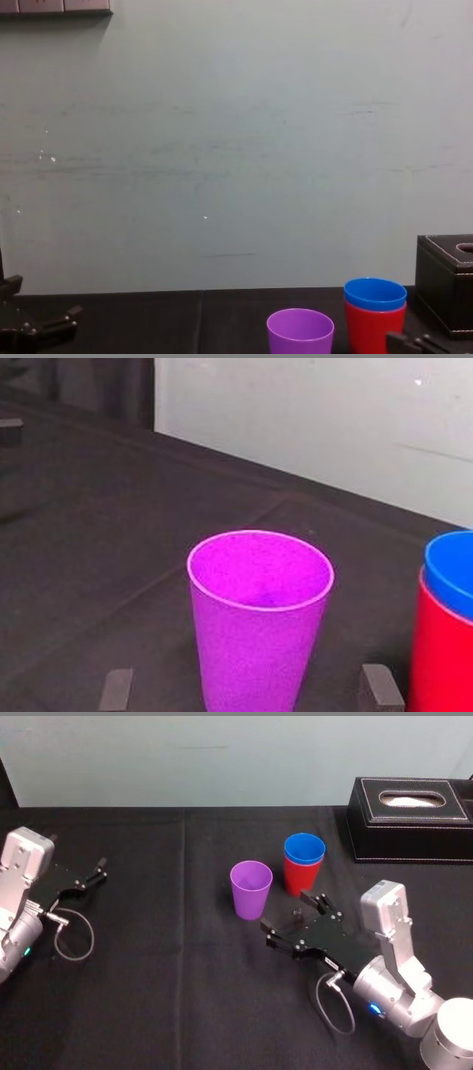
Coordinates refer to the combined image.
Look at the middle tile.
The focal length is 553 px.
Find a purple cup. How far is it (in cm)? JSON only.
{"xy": [259, 627], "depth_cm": 21.8}
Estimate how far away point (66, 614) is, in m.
0.34
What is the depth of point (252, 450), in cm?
91.8
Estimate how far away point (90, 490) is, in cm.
49.4
